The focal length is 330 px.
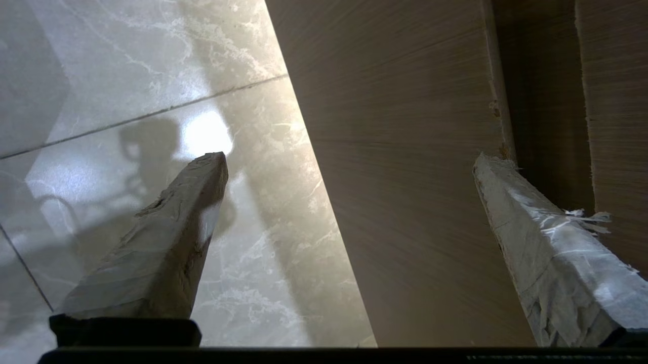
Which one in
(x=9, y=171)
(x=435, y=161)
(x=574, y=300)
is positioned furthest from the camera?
(x=9, y=171)

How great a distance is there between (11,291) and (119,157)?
23.5 centimetres

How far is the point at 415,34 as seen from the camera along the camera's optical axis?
169 mm

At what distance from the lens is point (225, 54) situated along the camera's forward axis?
0.515m

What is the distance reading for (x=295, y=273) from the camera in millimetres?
609

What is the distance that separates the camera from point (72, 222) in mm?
469

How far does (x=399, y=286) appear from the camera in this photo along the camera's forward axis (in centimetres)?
30.6

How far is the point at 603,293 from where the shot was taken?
6.7cm

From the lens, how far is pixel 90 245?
480 mm

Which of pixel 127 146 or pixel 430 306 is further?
pixel 127 146

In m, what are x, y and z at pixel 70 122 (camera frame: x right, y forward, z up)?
(-0.359, 0.452, 0.085)

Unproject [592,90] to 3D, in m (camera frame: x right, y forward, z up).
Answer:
(0.089, 0.107, 0.031)

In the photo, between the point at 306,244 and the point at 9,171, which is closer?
the point at 9,171

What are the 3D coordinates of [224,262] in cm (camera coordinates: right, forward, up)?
(-17.3, 55.6, -13.6)

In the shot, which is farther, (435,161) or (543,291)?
(435,161)

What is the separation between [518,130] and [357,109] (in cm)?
12.7

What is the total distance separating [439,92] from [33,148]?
53.7 cm

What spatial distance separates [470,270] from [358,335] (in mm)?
548

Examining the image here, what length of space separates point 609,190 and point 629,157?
15 mm

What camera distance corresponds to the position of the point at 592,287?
68 mm

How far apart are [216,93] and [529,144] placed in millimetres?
477

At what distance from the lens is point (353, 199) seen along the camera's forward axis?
0.323 meters

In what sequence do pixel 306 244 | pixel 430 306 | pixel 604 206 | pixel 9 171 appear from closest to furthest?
pixel 604 206, pixel 430 306, pixel 9 171, pixel 306 244
